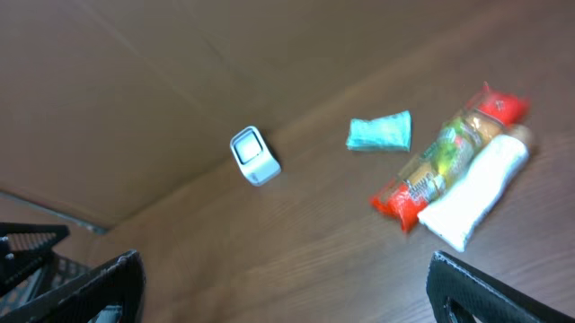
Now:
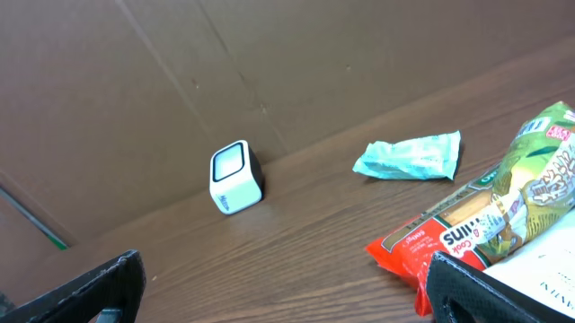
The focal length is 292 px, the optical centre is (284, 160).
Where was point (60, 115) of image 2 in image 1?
[79, 134]
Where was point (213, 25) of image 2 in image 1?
[211, 42]
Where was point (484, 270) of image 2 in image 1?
[428, 206]
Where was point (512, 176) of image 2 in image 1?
[439, 167]
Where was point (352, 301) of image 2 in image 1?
[367, 228]
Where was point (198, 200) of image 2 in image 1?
[219, 173]
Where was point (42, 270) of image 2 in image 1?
[98, 252]
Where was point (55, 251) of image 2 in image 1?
[96, 235]
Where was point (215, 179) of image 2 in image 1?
[242, 162]
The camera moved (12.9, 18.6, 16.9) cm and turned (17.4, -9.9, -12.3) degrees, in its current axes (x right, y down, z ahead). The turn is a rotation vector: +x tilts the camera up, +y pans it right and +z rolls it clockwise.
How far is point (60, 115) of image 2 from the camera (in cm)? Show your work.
Match in image 1: (79, 134)
Lens distortion: small
Corrected for the turn = (79, 134) rotated by (-17.4, 9.9, 12.3) degrees = (147, 187)
Shift in x = 147 - 60 = 87 px
Pixels from centre = 147 - 284 = -137 px
Depth = (focal length * move right - pixels from centre * move ahead) / shift = (292 * 12.9 - (-137) * 16.9) / 87 = (3766.8 - (-2315.3)) / 87 = 6082.1 / 87 = 69.9 cm
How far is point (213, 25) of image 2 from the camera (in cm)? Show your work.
Match in image 1: (211, 42)
Lens distortion: small
Corrected for the turn = (211, 42) rotated by (-17.4, 9.9, 12.3) degrees = (281, 131)
Shift in y = 131 - 25 = 106 px
Pixels from centre = 131 - 160 = -29 px
Depth = (focal length * move down - pixels from centre * move ahead) / shift = (292 * 18.6 - (-29) * 16.9) / 106 = (5431.2 - (-490.1)) / 106 = 5921.3 / 106 = 55.9 cm
